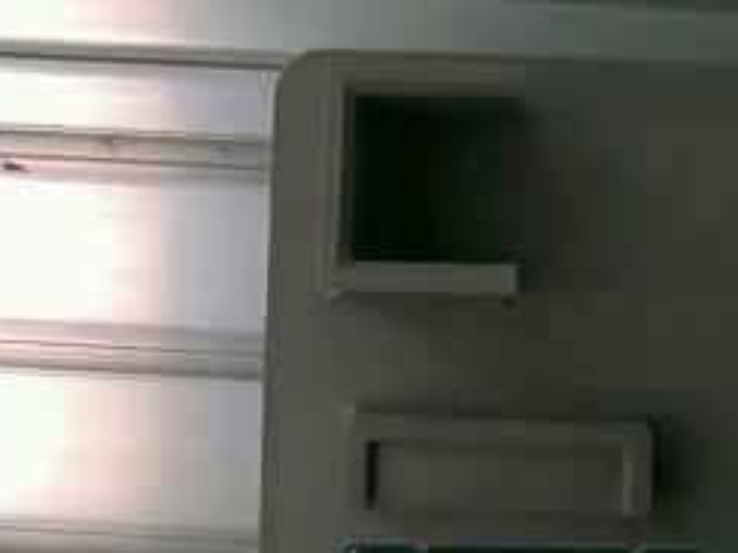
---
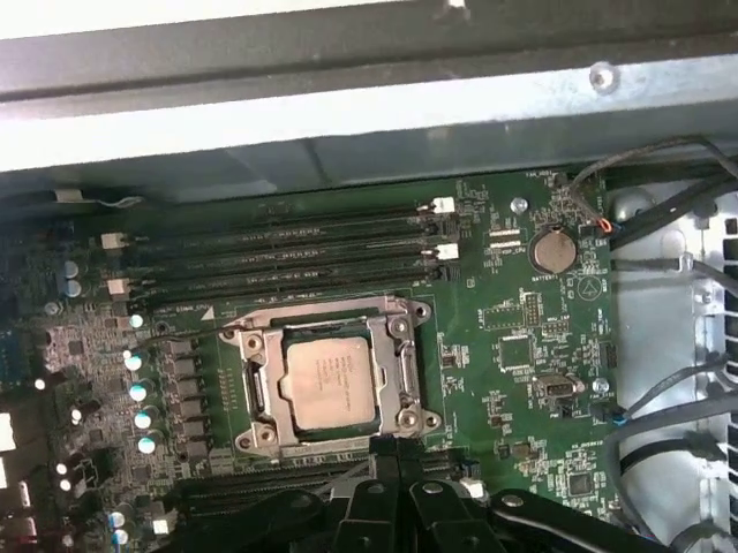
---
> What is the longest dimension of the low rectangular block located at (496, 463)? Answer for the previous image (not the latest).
2 inches
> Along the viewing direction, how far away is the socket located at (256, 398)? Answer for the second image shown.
9 inches
